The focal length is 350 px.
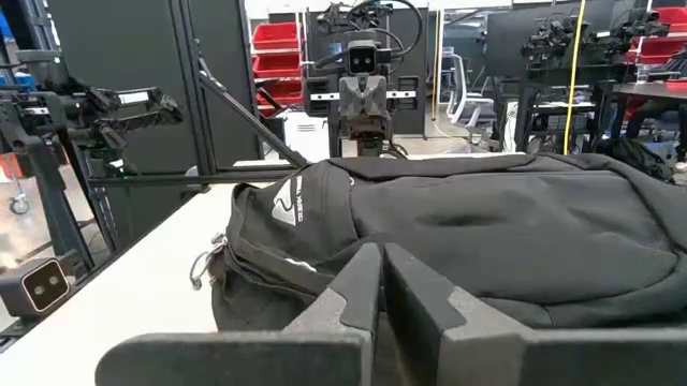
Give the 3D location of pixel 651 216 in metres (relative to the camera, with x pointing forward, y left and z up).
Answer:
(0.260, -0.231, -0.016)

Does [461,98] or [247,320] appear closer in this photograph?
[247,320]

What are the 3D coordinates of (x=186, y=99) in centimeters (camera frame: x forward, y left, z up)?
(66.4, 30.3, 18.4)

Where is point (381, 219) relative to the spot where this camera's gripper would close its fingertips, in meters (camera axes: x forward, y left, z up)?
(0.162, -0.018, 0.000)

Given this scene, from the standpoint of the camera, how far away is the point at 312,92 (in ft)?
1.934

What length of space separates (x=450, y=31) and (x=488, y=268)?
13.208ft

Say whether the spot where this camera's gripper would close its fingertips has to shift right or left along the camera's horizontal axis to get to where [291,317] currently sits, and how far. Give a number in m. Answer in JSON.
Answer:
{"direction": "left", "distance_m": 0.050}

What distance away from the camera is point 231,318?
0.283m

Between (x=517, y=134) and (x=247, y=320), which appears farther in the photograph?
(x=517, y=134)

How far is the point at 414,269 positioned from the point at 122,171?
3.004ft

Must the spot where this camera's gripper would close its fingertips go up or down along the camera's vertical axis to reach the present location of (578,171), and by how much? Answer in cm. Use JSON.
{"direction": "up", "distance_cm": 4.0}

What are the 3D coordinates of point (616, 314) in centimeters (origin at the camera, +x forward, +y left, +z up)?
(20.3, -15.9, -7.0)

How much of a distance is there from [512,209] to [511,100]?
2.287 metres

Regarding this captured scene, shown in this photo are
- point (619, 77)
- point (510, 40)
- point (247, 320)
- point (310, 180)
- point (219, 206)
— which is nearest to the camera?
point (247, 320)

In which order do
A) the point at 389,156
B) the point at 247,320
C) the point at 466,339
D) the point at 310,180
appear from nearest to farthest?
the point at 466,339
the point at 247,320
the point at 310,180
the point at 389,156

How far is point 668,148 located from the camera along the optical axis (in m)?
2.631

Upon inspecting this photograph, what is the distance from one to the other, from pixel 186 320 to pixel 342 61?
43.8 cm

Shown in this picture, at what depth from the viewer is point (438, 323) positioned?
0.199 feet

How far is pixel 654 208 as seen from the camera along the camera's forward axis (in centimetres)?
25.9

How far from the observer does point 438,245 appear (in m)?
0.247

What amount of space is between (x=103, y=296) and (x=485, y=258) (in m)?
0.401

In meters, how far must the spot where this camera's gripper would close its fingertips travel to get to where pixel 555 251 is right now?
0.182

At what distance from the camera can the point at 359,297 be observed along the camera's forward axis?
2.74 inches

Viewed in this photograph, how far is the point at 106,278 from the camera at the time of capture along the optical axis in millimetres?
420

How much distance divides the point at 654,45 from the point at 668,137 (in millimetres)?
701

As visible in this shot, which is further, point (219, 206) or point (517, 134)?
point (517, 134)

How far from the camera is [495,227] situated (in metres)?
0.254
